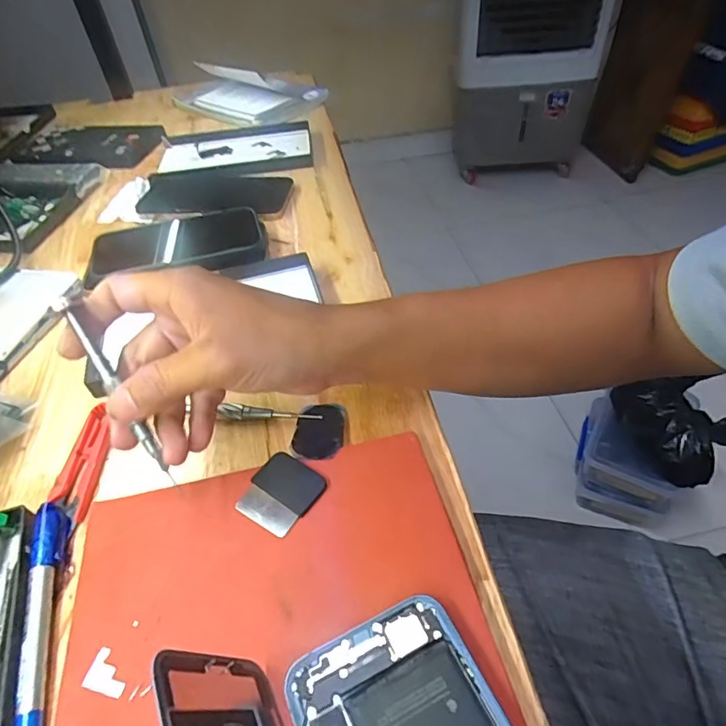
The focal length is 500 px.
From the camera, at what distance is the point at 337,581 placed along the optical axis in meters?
0.250

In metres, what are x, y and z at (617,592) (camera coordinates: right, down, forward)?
(0.189, 0.170, 0.370)

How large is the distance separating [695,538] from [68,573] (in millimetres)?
1073

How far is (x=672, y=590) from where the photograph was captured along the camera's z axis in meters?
0.371

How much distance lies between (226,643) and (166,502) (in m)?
0.088

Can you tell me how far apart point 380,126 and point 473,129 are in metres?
0.464

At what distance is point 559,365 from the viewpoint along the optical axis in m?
0.320

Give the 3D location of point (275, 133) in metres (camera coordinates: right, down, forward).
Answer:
(-0.109, -0.286, 0.621)

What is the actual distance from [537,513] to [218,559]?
953mm

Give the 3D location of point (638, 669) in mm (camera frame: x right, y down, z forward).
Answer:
(191, 212, 345)

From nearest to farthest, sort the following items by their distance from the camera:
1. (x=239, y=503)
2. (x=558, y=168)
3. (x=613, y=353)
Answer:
(x=239, y=503) < (x=613, y=353) < (x=558, y=168)

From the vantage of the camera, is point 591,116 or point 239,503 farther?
point 591,116

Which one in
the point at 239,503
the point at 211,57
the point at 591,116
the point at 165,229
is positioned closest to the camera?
the point at 239,503

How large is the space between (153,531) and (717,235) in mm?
361

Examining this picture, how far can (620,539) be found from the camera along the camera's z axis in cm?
41.5

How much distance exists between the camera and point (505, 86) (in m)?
1.482

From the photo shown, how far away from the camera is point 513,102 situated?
1519mm

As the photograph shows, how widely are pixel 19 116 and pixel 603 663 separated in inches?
37.12

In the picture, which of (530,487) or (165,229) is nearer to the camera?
(165,229)

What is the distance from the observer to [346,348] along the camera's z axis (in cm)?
26.1

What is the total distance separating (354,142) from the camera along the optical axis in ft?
6.206

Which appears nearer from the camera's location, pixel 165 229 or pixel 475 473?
pixel 165 229

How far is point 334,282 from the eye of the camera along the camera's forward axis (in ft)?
1.412
